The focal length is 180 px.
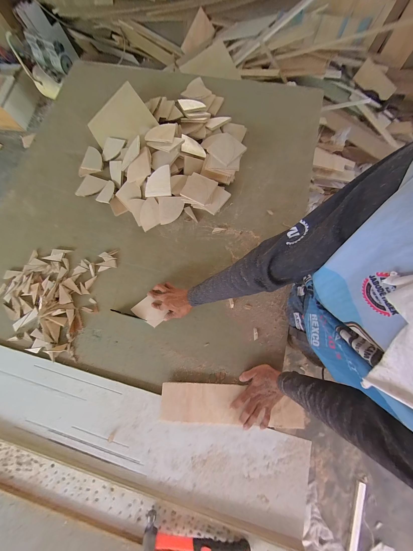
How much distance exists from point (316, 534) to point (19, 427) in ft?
5.39

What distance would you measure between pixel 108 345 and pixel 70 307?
0.19m

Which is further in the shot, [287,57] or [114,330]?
[287,57]

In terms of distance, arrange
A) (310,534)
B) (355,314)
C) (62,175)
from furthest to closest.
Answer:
(310,534) > (62,175) > (355,314)

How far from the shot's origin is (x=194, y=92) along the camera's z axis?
30.19 inches

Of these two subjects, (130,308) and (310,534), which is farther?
(310,534)

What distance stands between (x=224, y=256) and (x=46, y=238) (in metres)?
0.67

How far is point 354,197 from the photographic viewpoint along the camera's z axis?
206 mm

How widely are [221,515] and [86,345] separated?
1.970 feet

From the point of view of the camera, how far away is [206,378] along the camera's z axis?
54.8 centimetres

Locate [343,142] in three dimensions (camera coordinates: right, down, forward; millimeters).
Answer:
(895, -872, 1144)

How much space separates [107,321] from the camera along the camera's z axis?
59.3 centimetres

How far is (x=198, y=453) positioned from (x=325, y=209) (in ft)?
2.21

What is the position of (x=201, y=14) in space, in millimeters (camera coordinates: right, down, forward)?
(-45, -2165, 1453)

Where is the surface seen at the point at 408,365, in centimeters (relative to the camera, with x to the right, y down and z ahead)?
(20.3, 9.0, 17.6)

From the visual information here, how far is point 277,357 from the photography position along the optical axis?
0.55 meters

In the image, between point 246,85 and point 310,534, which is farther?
point 310,534

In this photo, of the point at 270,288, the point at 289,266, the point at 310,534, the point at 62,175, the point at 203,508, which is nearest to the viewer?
the point at 289,266

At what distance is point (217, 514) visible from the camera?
45.5 centimetres

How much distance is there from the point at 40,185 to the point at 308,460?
4.339 feet

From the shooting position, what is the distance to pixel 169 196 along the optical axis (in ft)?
2.11

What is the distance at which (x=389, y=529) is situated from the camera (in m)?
1.00

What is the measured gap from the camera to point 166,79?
2.538ft
